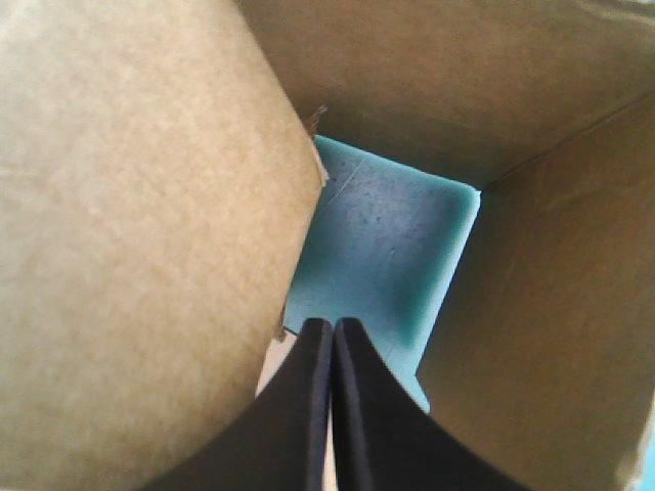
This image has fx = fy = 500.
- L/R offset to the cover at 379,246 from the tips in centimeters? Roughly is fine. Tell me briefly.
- For the cover at 379,246: 3 cm right.
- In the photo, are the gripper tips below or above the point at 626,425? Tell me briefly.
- The gripper tips appear above the point at 626,425 in the photo.
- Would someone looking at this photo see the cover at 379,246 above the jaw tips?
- Yes.
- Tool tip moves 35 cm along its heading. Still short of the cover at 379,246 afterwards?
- no
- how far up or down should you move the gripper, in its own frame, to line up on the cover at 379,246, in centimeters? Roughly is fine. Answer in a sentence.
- Go 4 cm down.
